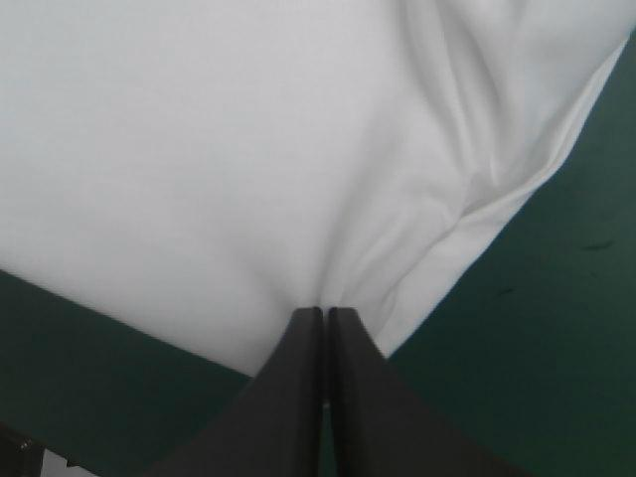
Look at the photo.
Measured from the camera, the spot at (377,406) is 3.0 inches away.
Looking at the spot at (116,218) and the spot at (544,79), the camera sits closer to the spot at (544,79).
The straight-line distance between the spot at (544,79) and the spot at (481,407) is 4.7 inches.
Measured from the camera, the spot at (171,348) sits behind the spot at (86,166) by 1.4 inches.
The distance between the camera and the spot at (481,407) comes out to 7.3 inches.
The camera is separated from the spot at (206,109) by 6.5 inches.
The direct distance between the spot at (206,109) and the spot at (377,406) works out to 4.7 inches.
